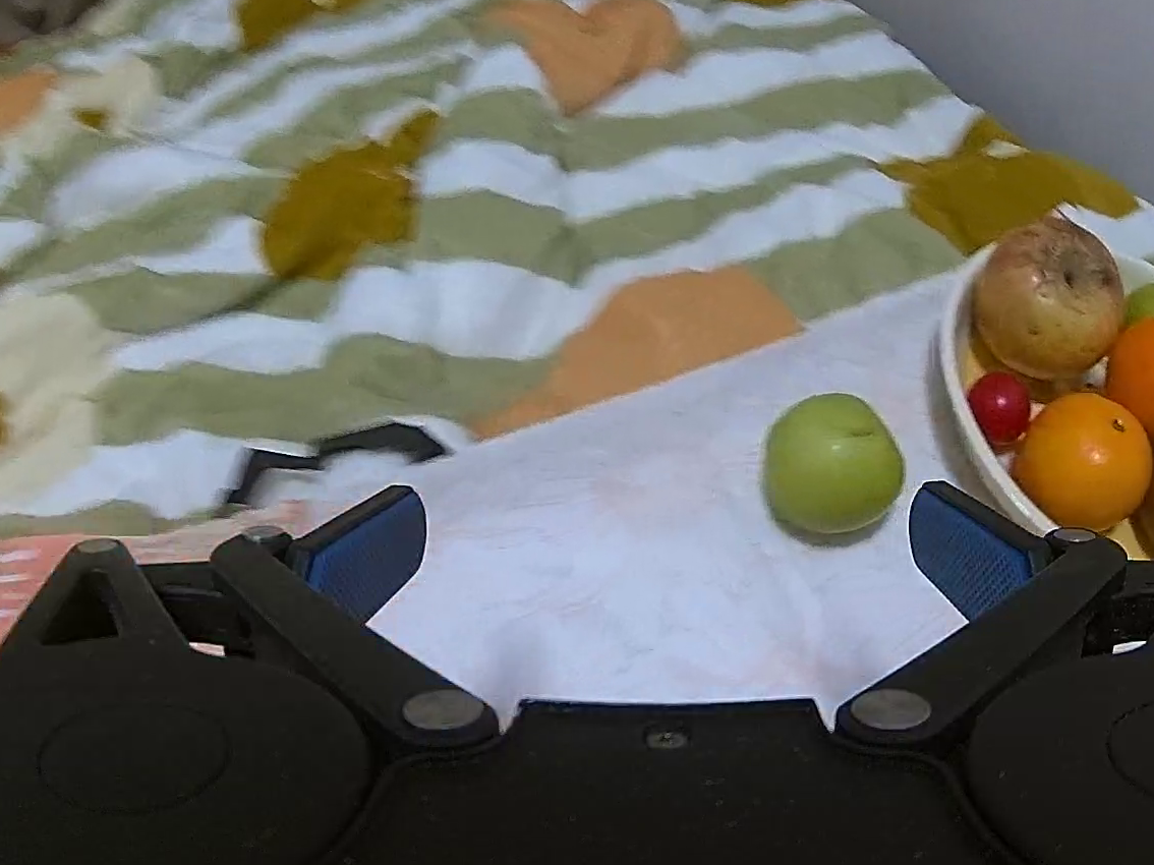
To slide the orange seen at (1085, 453) horizontally in the image until it touches the green apple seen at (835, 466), which way does the orange seen at (1085, 453) move, left or right? Left.
If the orange seen at (1085, 453) slid into the green apple, which way would the green apple get knocked from the camera's view, right or left? Left.
